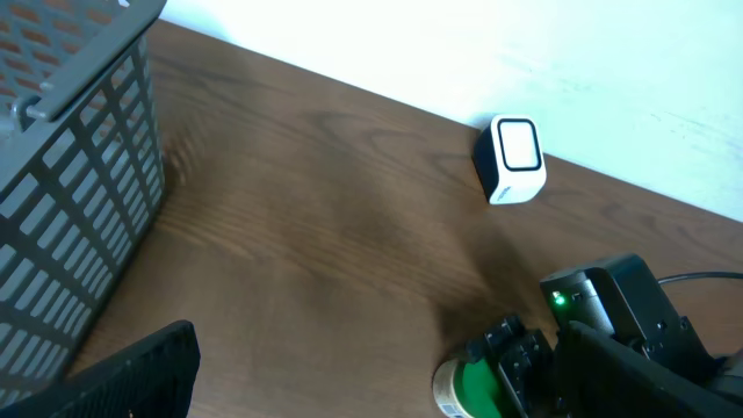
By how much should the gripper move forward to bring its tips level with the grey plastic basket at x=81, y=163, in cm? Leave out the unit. 17.1
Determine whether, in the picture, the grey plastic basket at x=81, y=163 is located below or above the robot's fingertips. above
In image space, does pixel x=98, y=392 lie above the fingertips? no
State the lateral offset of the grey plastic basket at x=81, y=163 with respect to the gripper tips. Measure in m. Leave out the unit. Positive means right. -0.199
